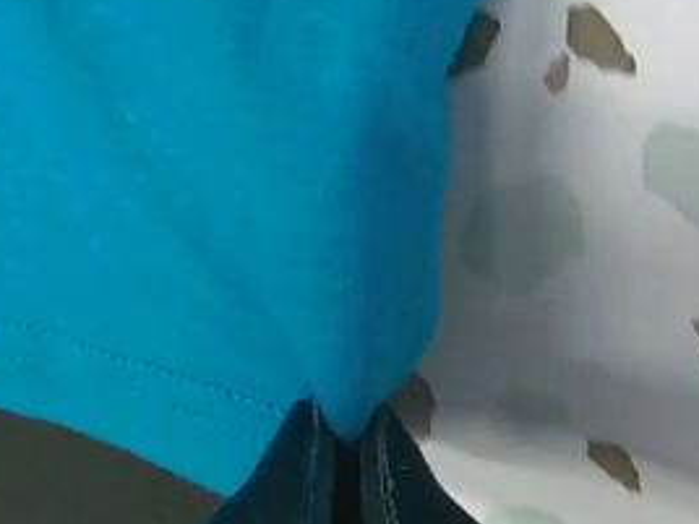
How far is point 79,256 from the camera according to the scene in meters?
0.167

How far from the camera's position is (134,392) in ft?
0.576

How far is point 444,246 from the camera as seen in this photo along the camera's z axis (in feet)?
0.489

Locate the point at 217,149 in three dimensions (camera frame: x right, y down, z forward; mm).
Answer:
(-18, -15, 141)

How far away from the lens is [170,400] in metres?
0.173

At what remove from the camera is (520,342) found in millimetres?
152

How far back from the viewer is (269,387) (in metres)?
0.160

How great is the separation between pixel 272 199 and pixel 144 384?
5.2cm

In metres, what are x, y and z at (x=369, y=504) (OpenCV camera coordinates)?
(0.002, 0.024, 0.100)

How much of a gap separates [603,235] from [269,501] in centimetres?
6.2

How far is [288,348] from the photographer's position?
0.147 metres

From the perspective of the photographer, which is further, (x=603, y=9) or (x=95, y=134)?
(x=95, y=134)

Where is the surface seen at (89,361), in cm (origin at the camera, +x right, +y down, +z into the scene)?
(-4.5, 1.7, 17.7)

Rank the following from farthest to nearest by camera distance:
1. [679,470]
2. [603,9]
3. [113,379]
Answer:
[113,379]
[679,470]
[603,9]

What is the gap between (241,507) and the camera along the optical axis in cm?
9.8

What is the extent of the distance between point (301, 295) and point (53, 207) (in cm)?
5.0

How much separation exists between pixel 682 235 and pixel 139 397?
9.4 cm

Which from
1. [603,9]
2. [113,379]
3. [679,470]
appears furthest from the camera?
[113,379]

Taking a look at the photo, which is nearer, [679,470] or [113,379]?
[679,470]

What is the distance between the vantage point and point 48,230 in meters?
0.167

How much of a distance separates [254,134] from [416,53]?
0.99 inches

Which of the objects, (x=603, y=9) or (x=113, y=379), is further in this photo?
(x=113, y=379)

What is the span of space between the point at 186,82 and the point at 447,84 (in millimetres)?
35
